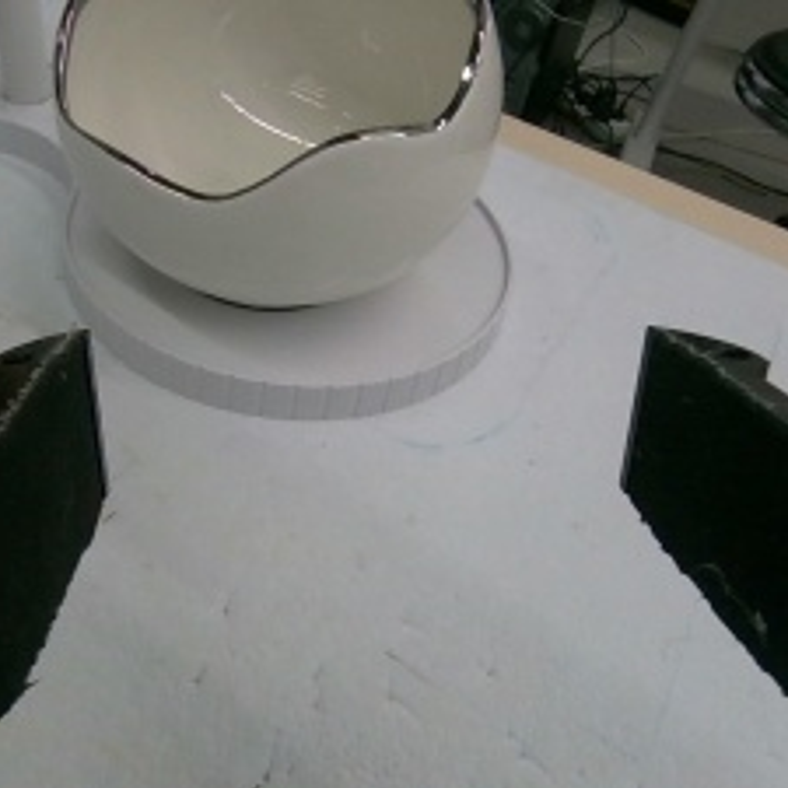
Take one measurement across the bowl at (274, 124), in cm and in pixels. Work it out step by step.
Real size ≈ 11.8 cm
Edge pixels: (68, 154), (488, 154)
Size in pixels = 488 - 68 = 420 px
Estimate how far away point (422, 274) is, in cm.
27.7
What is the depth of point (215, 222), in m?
0.20
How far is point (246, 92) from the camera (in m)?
0.28
